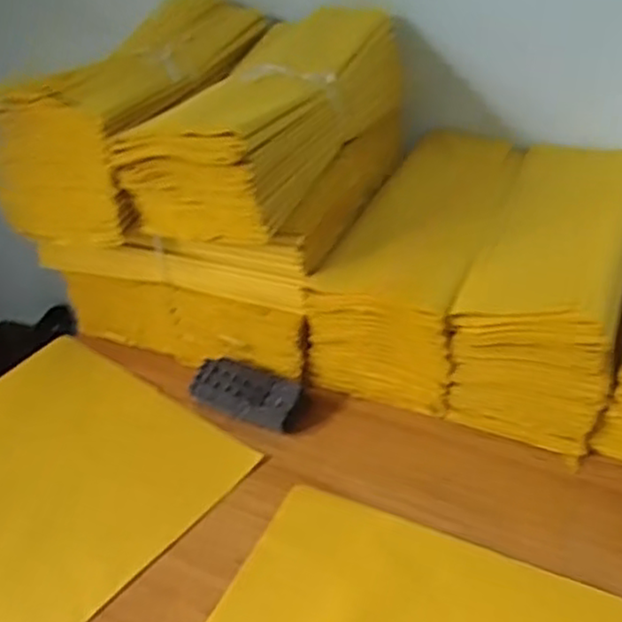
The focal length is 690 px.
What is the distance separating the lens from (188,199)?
23.37 inches

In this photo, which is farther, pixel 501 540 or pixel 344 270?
pixel 344 270

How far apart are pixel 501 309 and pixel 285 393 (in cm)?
21.3

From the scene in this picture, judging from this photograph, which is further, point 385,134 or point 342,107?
point 385,134

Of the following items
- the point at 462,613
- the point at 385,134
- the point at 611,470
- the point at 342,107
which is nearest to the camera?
the point at 462,613

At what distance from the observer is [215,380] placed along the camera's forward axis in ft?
2.174

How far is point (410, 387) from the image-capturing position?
2.048 feet

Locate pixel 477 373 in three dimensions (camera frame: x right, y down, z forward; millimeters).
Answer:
(140, 53, 582)

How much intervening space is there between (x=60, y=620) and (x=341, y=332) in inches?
12.01

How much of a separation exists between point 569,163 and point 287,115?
0.315 meters

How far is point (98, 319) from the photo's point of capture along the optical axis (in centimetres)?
76.2

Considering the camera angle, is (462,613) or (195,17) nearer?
(462,613)

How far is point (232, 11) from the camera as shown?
79.0 centimetres

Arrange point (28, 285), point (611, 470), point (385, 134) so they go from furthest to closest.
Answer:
point (28, 285)
point (385, 134)
point (611, 470)

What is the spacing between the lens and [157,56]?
2.241 ft

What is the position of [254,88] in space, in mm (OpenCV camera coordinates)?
(-49, -193, 596)

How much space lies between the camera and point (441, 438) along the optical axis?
0.616 m

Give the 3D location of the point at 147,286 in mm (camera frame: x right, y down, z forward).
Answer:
(-164, -25, 699)

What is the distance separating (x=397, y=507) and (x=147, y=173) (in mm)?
348

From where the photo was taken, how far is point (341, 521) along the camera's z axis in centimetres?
55.2

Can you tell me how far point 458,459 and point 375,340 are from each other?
0.125m

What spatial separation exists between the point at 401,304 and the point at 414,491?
6.12 inches

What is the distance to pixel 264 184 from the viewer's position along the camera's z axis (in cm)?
55.5
